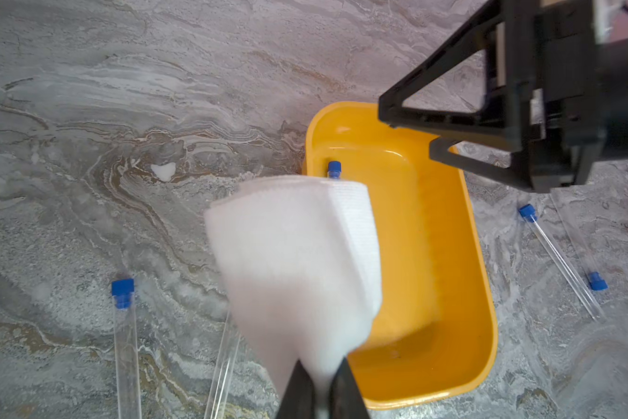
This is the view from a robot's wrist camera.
<question>Which side of the test tube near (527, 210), left or right from the camera's view, is farther from the blue cap near (124, 286) for a hand to reach in?
Options: left | right</question>
<answer>right</answer>
<question>Using the usual image convention with the origin at the top-left corner, which has a greater row index: the blue cap near (124, 286) or the test tube?
Options: the blue cap | the test tube</question>
<answer>the blue cap</answer>
<question>If a torch held at the camera lights two identical objects, which ends up lit more weakly, the test tube or the blue cap near (124, 286)?
Options: the test tube | the blue cap</question>
<answer>the test tube</answer>
<question>Should a centred tool travel towards or away from the right side of the frame to grab the test tube?
Options: away from | towards</question>
<answer>towards</answer>
